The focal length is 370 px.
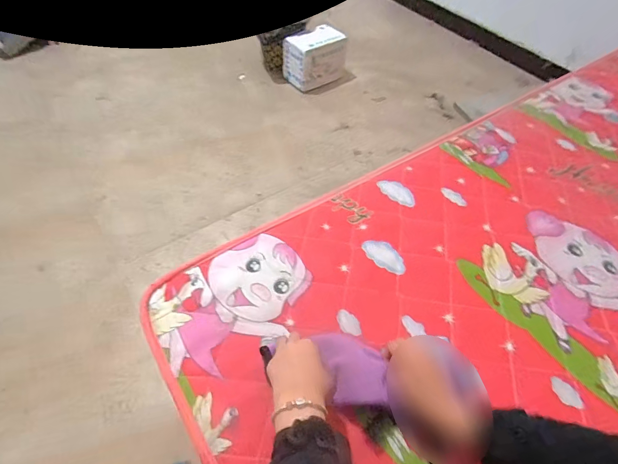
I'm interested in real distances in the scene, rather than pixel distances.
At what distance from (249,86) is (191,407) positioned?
143.7cm

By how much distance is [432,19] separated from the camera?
7.166 ft

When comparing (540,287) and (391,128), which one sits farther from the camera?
(391,128)

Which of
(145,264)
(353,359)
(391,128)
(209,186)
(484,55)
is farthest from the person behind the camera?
(484,55)

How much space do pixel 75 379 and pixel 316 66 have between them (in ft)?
4.520

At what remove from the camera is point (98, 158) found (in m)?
1.296

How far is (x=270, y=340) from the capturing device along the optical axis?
555mm

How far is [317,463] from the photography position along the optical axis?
0.320 metres

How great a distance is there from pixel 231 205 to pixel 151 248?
11.30 inches

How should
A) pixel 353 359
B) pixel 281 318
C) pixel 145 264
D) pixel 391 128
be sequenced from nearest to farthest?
1. pixel 353 359
2. pixel 281 318
3. pixel 145 264
4. pixel 391 128

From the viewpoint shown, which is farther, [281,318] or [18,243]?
[18,243]

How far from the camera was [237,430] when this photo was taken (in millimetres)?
488

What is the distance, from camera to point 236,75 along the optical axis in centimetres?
164.9

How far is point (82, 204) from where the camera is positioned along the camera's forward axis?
1.197m

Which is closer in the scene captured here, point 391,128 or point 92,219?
point 92,219

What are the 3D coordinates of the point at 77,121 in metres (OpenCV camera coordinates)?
(-0.878, -0.419, 1.388)

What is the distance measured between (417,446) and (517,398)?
16.5 cm

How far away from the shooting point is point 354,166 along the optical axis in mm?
1366

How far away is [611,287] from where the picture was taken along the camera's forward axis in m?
0.641

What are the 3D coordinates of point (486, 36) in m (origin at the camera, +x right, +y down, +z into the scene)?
(0.979, -1.076, 2.011)

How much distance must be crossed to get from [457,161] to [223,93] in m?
1.136

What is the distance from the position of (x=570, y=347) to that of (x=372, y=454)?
35.9 cm

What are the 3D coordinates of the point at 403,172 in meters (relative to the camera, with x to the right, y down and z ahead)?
(0.201, -0.126, 0.774)
